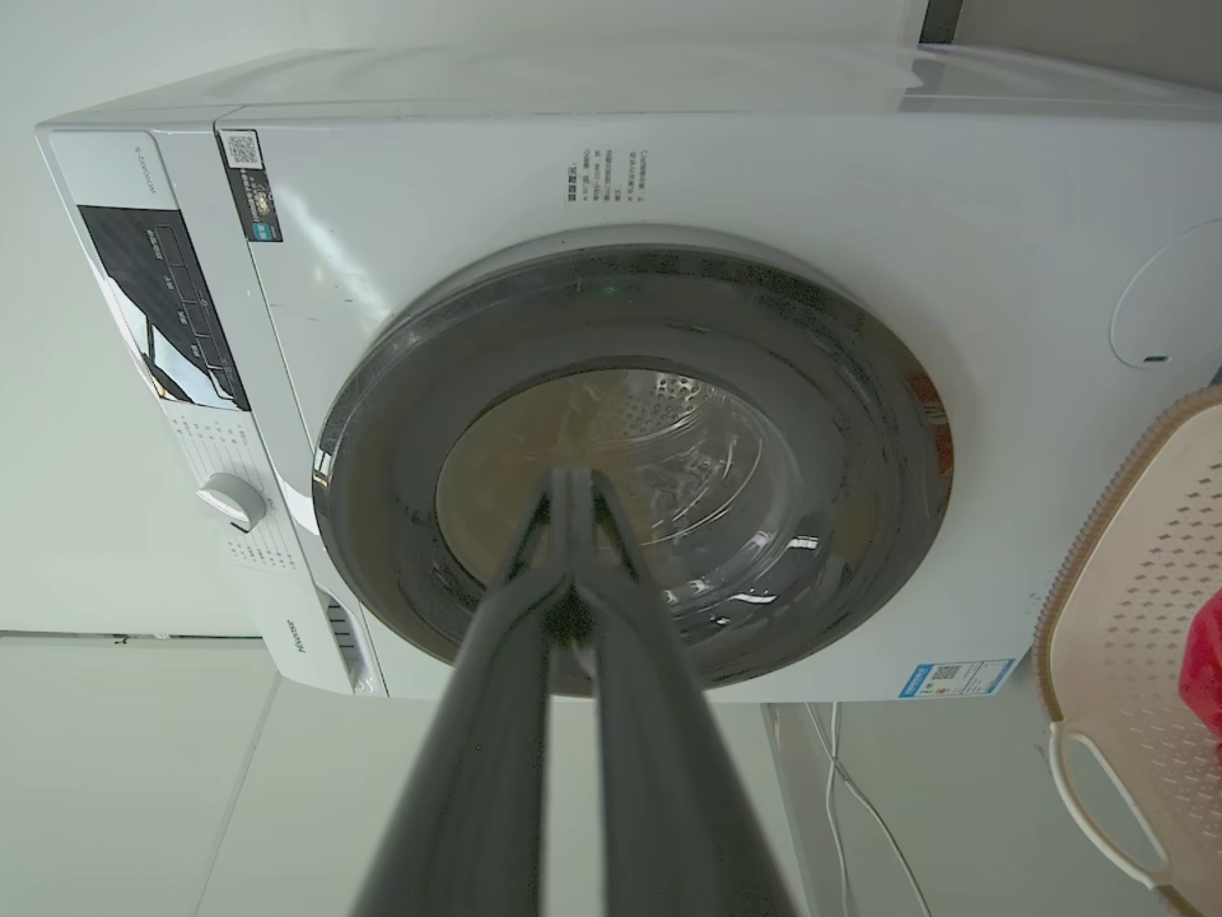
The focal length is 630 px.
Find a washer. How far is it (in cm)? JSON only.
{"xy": [372, 278], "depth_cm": 41.2}
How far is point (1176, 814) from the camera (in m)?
0.40
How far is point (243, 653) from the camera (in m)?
1.59
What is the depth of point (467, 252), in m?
0.40
